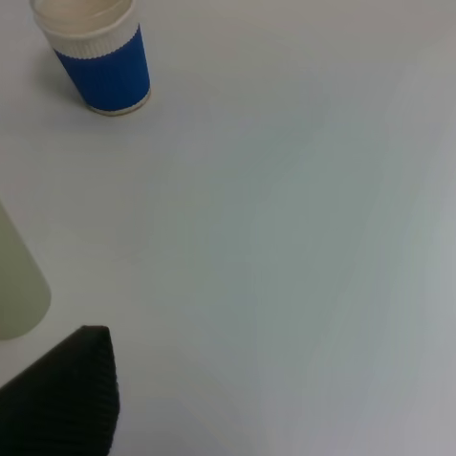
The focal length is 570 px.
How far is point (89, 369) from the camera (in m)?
0.103
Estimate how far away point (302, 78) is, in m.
0.512
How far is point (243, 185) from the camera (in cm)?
44.2
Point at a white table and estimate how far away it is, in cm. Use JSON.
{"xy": [356, 211], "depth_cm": 42.4}
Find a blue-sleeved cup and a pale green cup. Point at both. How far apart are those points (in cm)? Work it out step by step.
Blue-sleeved cup: pixel (97, 52), depth ≈ 42.3 cm
Pale green cup: pixel (11, 278), depth ≈ 34.3 cm
Gap in the image plane ≈ 16.0 cm
Depth gap = 42.3 − 34.3 = 8.0 cm
Total distance = √(gap in the image plane² + depth gap²) = √(16.0² + 8.0²) = 17.9 cm
